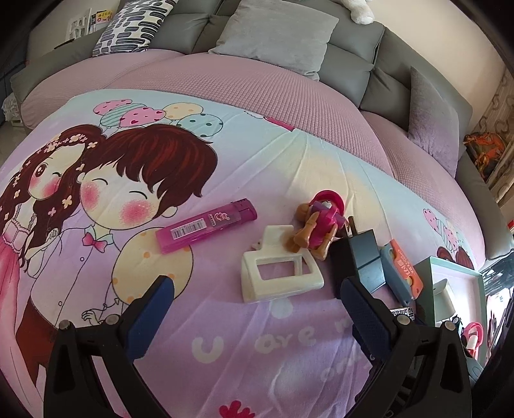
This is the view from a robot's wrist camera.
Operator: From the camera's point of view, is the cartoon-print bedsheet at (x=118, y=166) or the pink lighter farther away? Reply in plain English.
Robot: When the pink lighter and the cartoon-print bedsheet are compared by camera distance, the farther is the cartoon-print bedsheet.
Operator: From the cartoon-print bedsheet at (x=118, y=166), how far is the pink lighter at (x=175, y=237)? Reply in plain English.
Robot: The estimated distance from the pink lighter at (x=175, y=237) to the cartoon-print bedsheet at (x=118, y=166) is 10.5 cm.
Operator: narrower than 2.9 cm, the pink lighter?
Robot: Yes.
